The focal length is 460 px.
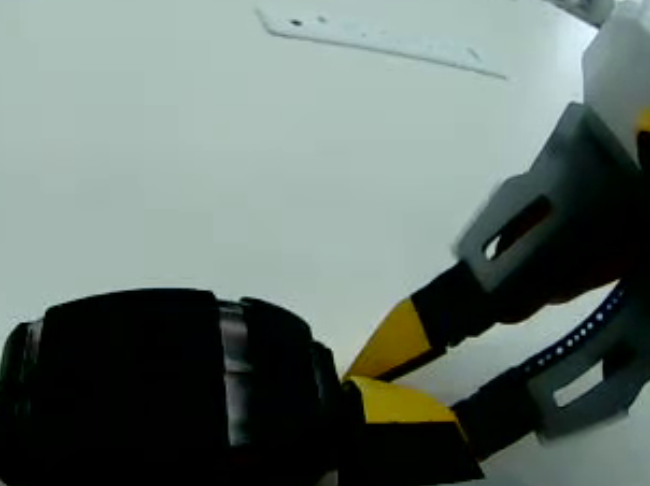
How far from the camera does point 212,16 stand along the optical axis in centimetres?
33.5

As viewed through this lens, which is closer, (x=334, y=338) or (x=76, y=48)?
(x=334, y=338)

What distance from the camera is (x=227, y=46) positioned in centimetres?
31.0

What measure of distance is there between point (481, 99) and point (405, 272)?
10.06 inches

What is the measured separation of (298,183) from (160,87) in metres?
0.11

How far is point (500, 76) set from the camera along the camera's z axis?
47.9cm

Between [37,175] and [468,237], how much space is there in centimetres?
18.9

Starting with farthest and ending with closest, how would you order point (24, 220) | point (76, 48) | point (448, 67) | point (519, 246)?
point (448, 67)
point (76, 48)
point (24, 220)
point (519, 246)

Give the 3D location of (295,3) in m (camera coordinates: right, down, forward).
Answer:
(-0.018, -0.235, 0.409)

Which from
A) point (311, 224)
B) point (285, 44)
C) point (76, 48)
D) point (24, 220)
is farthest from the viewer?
point (285, 44)

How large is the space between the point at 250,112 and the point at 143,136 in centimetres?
7.2

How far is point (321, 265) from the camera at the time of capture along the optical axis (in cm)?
21.6

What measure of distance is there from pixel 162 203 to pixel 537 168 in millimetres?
160

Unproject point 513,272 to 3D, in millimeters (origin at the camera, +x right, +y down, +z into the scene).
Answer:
(62, 11, 140)

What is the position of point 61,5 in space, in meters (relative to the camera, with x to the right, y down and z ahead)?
(-0.201, -0.188, 0.279)

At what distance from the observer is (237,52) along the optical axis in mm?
310

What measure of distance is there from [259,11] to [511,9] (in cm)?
66.6

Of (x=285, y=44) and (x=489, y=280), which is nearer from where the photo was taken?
(x=489, y=280)

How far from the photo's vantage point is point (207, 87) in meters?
0.27

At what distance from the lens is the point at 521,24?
733 millimetres

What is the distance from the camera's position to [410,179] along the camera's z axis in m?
0.28

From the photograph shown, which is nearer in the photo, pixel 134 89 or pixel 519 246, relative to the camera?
pixel 519 246

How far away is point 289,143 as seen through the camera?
0.865ft
